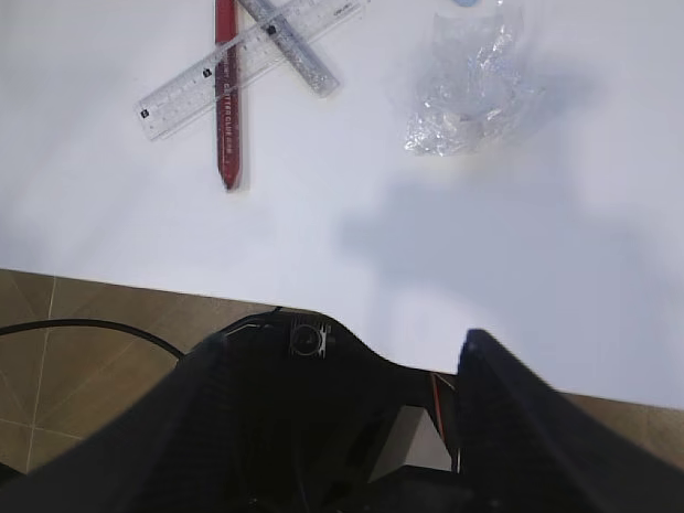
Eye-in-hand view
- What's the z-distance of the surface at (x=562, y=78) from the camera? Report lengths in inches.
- Around 12.1 inches.
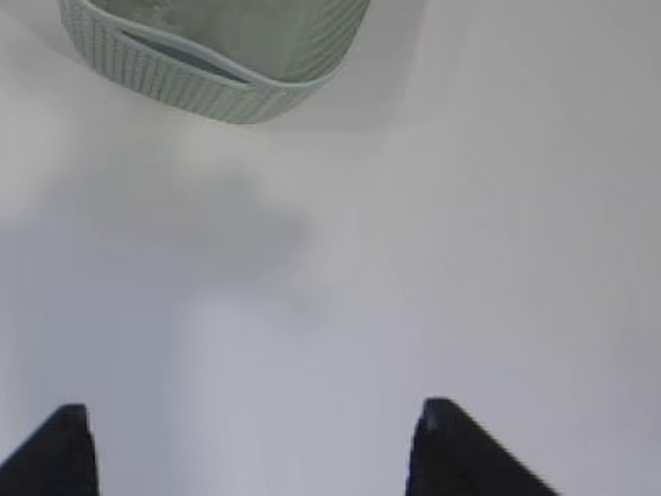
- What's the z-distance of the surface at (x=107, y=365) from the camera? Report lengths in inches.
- Around 16.0 inches.
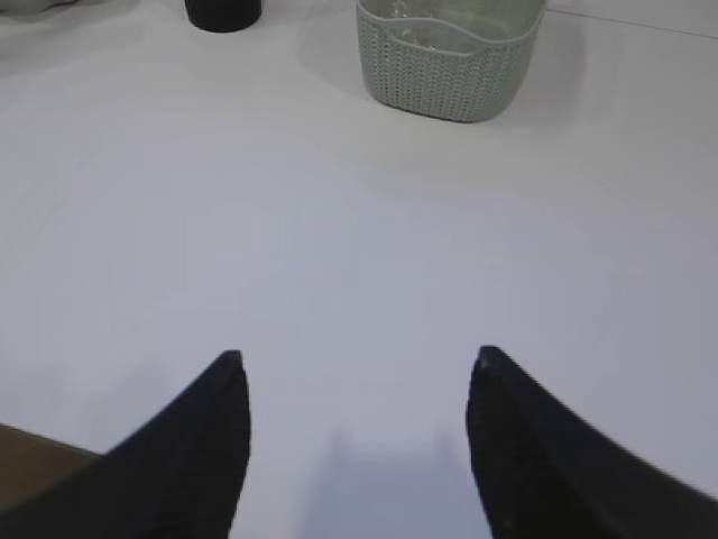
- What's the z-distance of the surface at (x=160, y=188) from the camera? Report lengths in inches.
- Around 17.6 inches.
